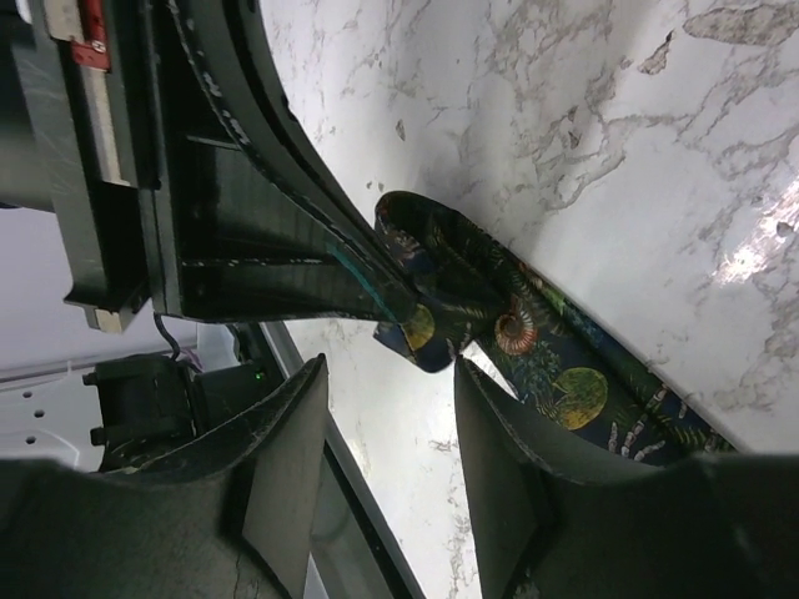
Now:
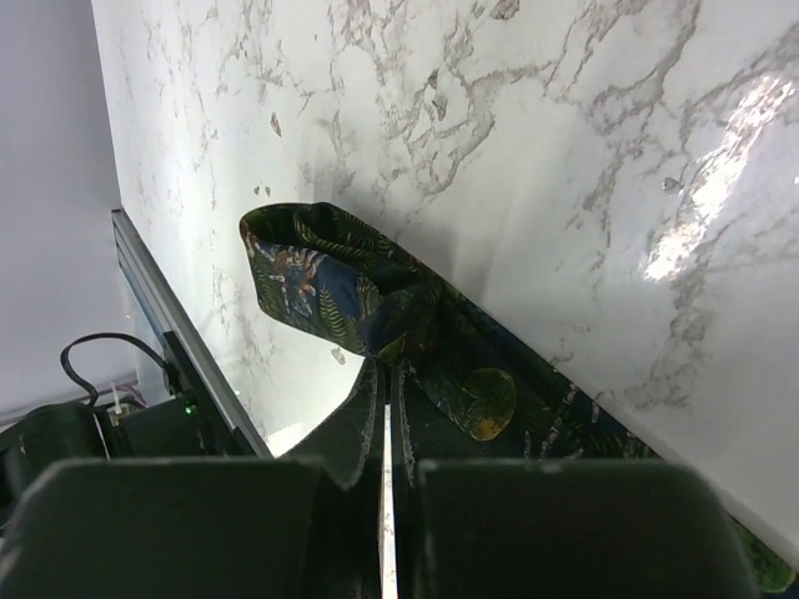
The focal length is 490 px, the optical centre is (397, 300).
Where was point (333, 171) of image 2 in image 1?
[455, 178]
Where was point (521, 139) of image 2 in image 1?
[648, 174]
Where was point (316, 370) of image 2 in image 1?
hidden
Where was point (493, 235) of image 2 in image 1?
[608, 251]
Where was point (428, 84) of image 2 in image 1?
[566, 116]
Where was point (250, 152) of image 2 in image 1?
[368, 151]
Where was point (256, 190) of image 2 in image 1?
[368, 185]
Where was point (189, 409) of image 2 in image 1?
[258, 376]
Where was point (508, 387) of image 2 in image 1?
[605, 380]
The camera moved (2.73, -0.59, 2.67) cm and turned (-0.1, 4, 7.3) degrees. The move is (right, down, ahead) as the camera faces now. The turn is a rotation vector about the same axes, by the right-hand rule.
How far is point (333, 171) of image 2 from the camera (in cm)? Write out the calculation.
In image 1: (455, 178)
Lens distortion: small
Without the rotation = (455, 178) rotated by (0.1, -4, -7.3) degrees = (405, 173)
Shift in x = 405 - 333 = 72 px
Pixels from centre = 405 - 397 = 8 px
Depth = (focal length · move right - pixels from centre · move ahead) / shift = (490 · 2.73 - 8 · 2.67) / 72 = (1337.7 - 21.36) / 72 = 1316.34 / 72 = 18.3 cm
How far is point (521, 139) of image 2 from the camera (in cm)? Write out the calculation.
In image 1: (648, 174)
Lens distortion: small
Without the rotation = (648, 174) rotated by (0.1, -4, -7.3) degrees = (589, 149)
Shift in x = 589 - 521 = 68 px
Pixels from centre = 589 - 397 = 192 px
Depth = (focal length · move right - pixels from centre · move ahead) / shift = (490 · 2.73 - 192 · 2.67) / 68 = (1337.7 - 512.64) / 68 = 825.06 / 68 = 12.1 cm
